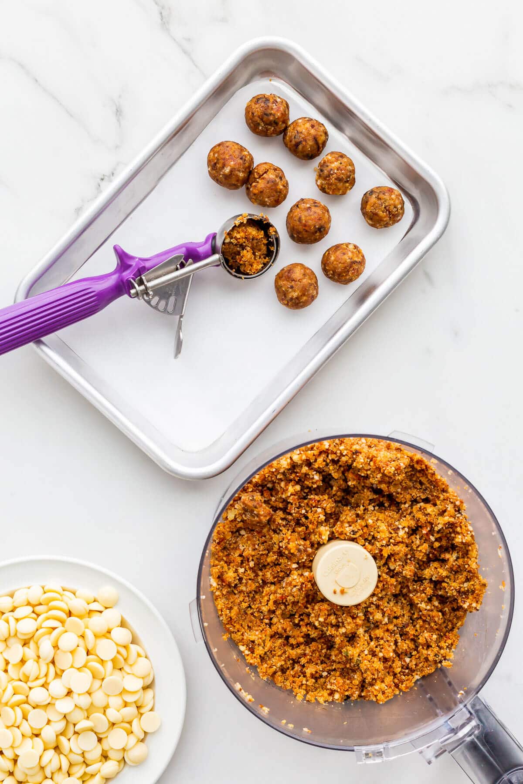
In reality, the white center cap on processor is 1.5 inches wide.
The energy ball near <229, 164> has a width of 1.1 inches.
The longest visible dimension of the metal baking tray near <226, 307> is 9.8 inches.
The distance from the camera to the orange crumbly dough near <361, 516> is 20.2 inches.
